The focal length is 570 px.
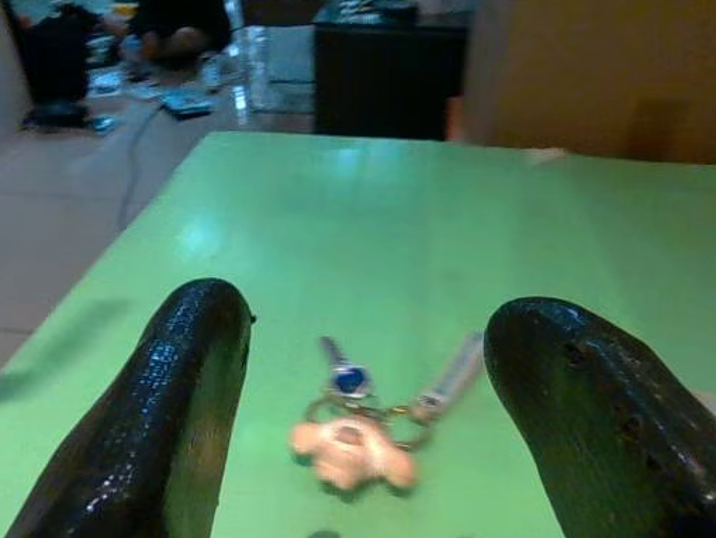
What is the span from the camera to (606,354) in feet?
0.245

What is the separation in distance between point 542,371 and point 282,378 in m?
0.222

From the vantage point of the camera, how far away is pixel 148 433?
0.059 m

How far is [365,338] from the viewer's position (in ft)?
1.061

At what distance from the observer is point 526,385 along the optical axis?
93mm

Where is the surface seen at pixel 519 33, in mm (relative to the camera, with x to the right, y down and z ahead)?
(163, -238, 573)

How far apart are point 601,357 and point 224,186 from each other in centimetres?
44.4

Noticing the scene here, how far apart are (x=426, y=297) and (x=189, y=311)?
287 millimetres

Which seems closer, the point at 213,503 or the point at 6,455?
the point at 213,503

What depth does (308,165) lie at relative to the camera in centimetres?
52.8

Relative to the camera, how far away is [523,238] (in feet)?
1.416

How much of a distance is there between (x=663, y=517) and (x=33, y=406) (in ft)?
0.941

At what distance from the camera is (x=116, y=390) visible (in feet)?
0.213

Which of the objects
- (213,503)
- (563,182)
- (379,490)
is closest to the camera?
(213,503)

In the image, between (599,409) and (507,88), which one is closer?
(599,409)

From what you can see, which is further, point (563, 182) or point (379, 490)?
point (563, 182)

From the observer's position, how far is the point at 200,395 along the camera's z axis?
0.233 feet

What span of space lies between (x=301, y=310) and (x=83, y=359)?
0.126m

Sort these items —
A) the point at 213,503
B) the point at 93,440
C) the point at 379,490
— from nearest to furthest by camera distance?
1. the point at 93,440
2. the point at 213,503
3. the point at 379,490

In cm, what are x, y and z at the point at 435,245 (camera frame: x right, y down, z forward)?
(5.6, -1.7, 41.6)

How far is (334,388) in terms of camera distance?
287 millimetres

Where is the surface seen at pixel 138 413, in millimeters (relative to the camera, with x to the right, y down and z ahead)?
(-24, 16, 61)

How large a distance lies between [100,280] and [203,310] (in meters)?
0.313
